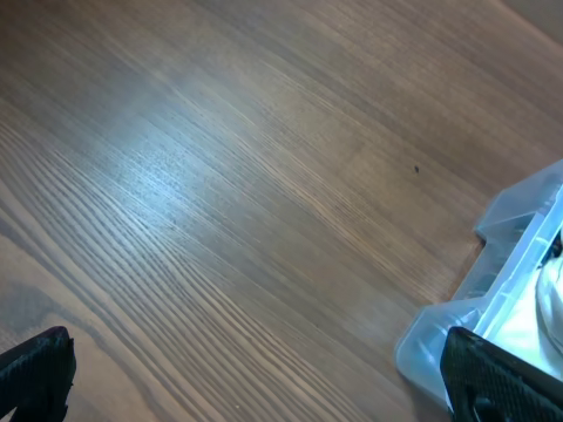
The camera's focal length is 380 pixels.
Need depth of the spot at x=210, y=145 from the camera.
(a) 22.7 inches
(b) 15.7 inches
b
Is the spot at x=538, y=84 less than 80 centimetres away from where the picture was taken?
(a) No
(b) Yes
b
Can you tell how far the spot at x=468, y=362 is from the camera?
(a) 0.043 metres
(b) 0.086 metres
b
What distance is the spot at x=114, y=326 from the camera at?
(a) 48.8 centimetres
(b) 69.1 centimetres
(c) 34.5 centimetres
c
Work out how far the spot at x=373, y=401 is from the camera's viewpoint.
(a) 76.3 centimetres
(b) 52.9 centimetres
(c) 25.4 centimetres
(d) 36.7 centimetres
d
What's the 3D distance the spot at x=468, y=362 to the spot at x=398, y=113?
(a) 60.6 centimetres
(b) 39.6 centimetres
b
